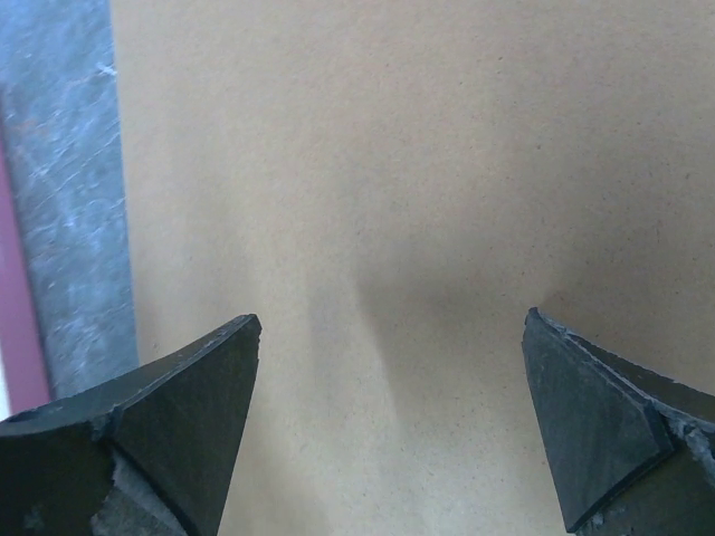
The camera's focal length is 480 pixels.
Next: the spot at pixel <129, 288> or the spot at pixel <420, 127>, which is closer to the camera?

Pretty sure it's the spot at pixel <420, 127>.

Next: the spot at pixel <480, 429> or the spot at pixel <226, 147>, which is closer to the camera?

Pretty sure it's the spot at pixel <480, 429>.

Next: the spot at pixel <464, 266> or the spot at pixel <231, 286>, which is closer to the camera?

Pretty sure it's the spot at pixel <464, 266>.

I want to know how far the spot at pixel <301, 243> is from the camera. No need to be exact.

Close to 20cm.

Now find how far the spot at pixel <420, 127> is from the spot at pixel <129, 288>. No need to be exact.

17cm or so.

